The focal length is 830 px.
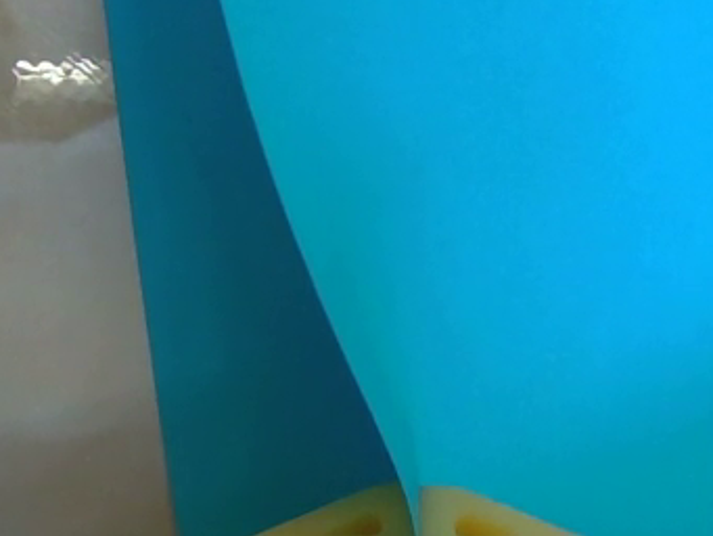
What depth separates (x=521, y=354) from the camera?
112 mm

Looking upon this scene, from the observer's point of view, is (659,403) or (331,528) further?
(659,403)

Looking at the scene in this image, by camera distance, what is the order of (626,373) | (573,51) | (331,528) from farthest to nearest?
(626,373), (573,51), (331,528)

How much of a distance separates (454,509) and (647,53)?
2.68 inches

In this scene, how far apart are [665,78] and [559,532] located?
0.068 meters

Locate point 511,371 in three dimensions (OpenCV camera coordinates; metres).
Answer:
(0.021, 0.014, 0.112)

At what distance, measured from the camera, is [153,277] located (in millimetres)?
84

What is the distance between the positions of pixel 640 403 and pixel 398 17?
74mm

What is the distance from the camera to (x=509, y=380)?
0.112m

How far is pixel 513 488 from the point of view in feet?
0.386

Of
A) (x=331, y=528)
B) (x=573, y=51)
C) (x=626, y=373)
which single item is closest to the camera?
(x=331, y=528)

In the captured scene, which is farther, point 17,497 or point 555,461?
point 555,461

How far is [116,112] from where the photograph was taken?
0.257 feet

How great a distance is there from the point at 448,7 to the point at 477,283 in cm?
3.5

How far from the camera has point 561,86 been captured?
0.344 feet

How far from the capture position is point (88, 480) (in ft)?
0.282

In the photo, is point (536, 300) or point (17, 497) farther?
point (536, 300)

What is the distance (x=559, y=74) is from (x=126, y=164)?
0.184ft

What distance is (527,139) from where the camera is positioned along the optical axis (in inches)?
4.09

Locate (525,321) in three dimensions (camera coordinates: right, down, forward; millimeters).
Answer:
(23, 7, 111)

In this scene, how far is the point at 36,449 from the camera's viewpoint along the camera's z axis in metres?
0.082

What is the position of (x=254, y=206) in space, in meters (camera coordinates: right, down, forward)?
(-0.011, -0.007, 0.087)
